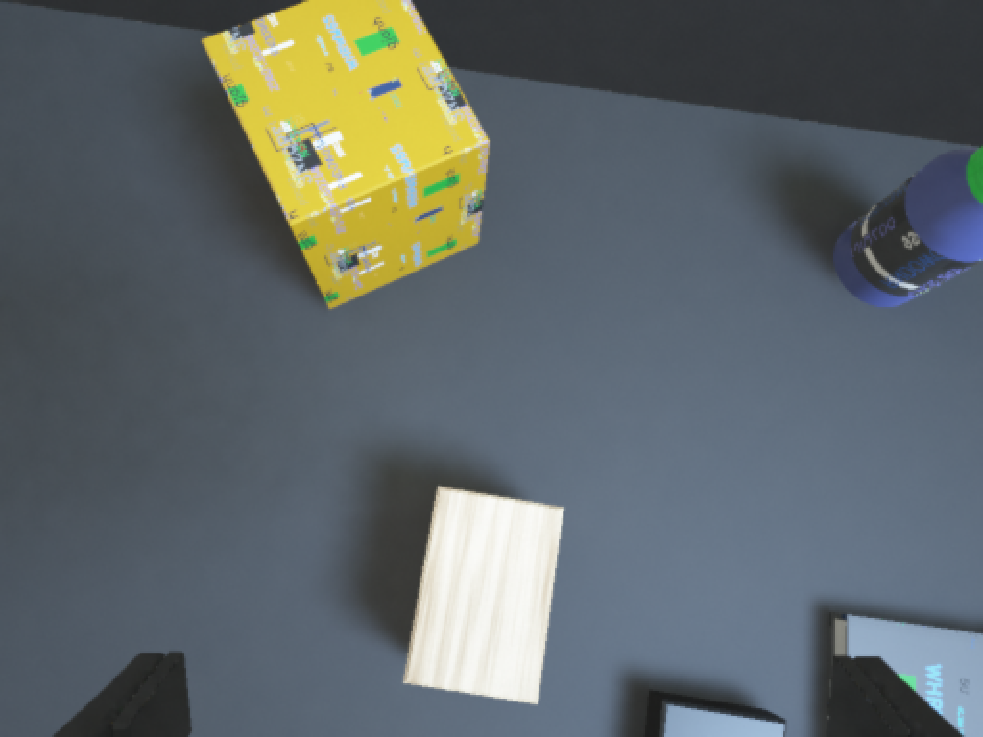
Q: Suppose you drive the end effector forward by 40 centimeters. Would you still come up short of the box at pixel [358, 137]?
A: no
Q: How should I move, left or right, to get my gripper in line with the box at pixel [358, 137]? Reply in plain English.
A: Relative to the gripper, the box at pixel [358, 137] is on the left.
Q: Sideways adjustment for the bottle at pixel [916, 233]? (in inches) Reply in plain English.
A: The left-right offset of the bottle at pixel [916, 233] with respect to the end effector is 6.5 inches right.
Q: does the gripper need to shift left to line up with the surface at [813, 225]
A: no
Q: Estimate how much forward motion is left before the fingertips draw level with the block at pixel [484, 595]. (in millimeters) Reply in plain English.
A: To be level with the block at pixel [484, 595], the gripper must still advance 135 millimeters.
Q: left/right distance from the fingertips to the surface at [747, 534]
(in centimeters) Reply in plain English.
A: Compared with the fingertips, the surface at [747, 534] sits off to the side by 10.5 centimeters right.
